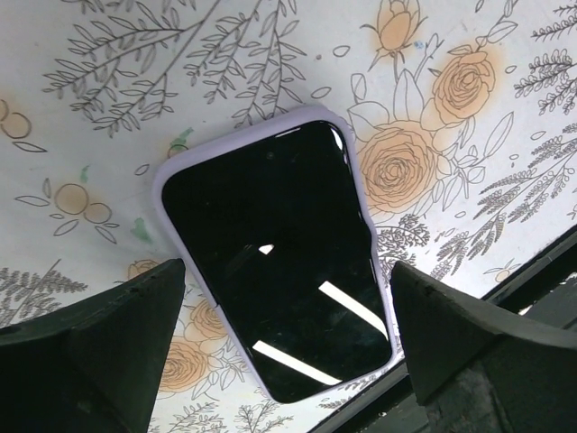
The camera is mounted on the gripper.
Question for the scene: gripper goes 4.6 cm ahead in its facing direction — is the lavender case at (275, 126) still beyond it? no
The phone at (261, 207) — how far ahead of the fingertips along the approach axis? 0.8 cm
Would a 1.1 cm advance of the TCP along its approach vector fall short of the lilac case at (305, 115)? yes
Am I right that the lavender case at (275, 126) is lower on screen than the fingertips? no
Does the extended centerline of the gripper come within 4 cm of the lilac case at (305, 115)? no
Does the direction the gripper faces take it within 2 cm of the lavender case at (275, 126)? no
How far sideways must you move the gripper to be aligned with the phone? 0.9 cm left
